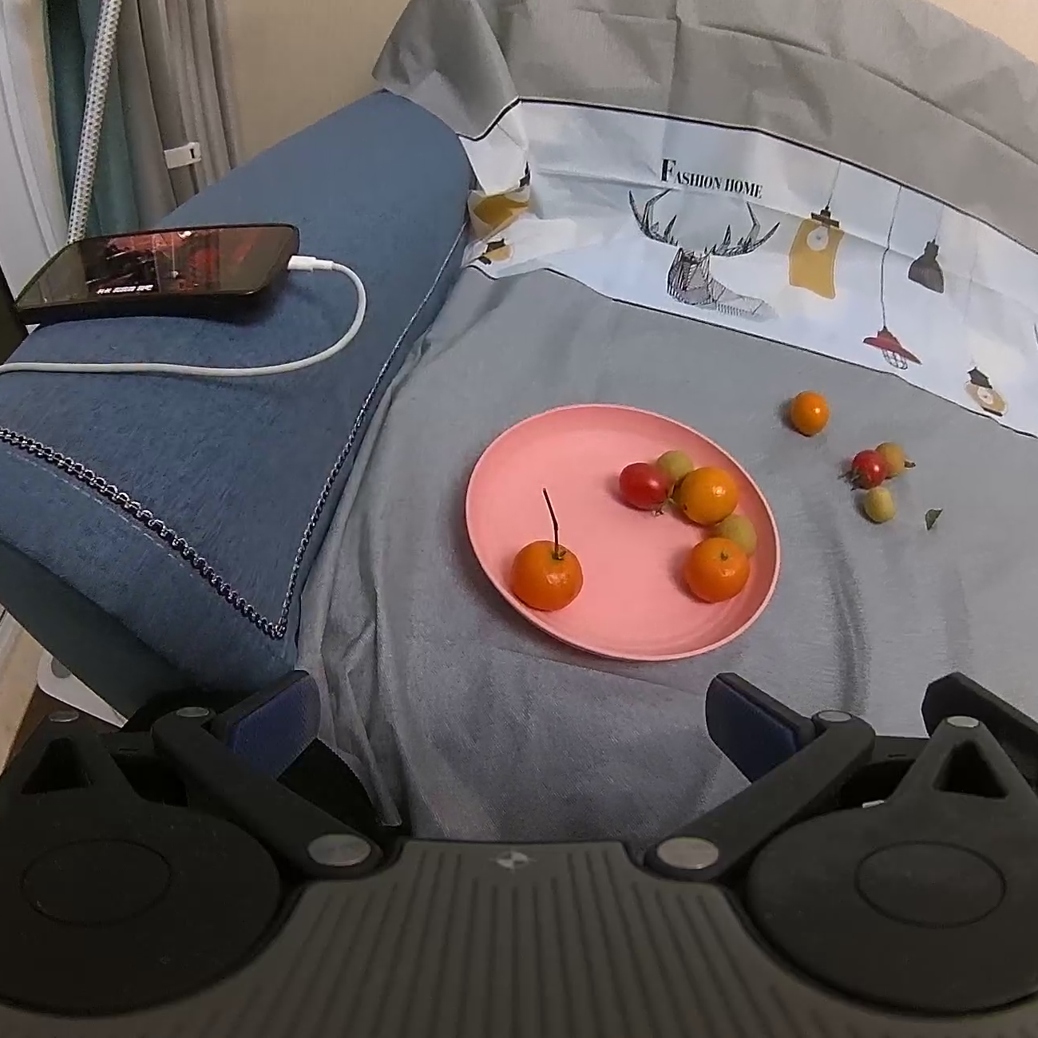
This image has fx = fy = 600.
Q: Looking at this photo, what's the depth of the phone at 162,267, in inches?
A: 9.6 inches.
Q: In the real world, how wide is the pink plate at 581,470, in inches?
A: 7.8 inches.
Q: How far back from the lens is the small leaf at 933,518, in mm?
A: 408 millimeters.
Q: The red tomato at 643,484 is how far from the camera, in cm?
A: 37.5 centimeters.
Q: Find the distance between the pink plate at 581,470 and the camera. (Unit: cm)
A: 40.0 centimeters.
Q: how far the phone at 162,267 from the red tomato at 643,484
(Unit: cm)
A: 31.3 centimeters.
